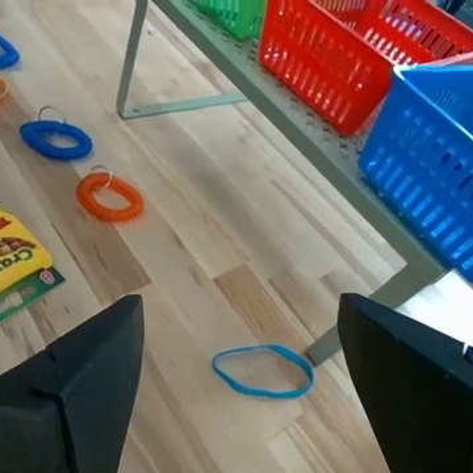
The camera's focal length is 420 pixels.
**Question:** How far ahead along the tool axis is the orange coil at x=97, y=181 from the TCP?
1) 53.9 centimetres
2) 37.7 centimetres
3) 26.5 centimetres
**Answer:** 3) 26.5 centimetres

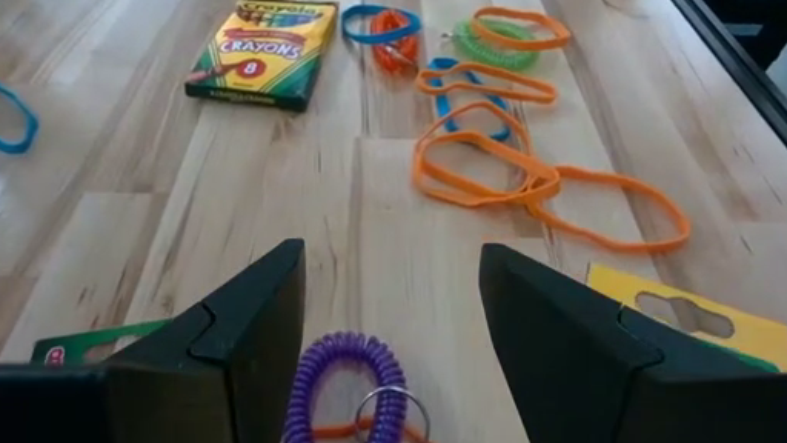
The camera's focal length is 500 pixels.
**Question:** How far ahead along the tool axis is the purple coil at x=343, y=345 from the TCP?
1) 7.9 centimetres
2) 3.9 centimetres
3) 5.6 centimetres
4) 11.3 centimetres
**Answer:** 3) 5.6 centimetres

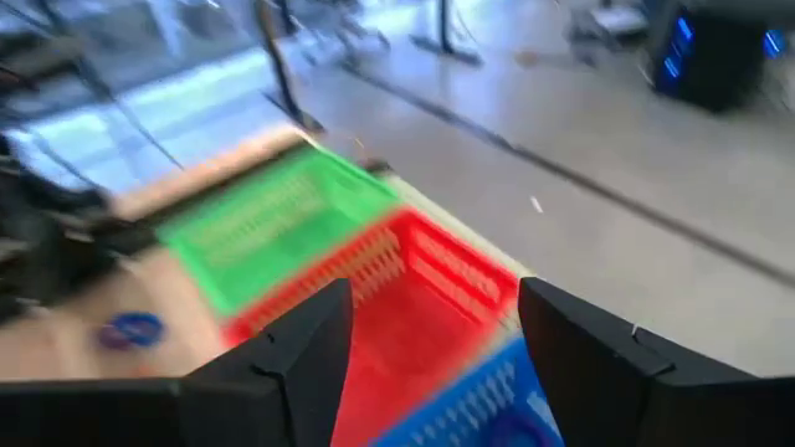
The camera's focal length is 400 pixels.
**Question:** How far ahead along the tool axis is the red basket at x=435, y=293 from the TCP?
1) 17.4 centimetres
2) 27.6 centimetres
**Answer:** 1) 17.4 centimetres

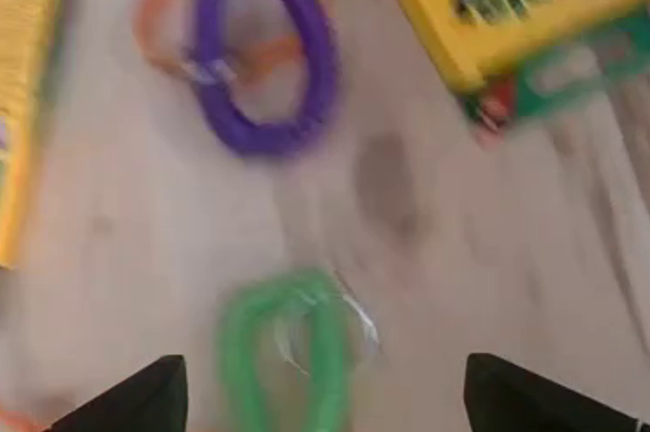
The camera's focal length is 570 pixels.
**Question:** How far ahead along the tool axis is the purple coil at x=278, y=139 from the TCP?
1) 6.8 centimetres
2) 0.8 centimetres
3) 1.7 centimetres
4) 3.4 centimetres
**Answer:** 1) 6.8 centimetres

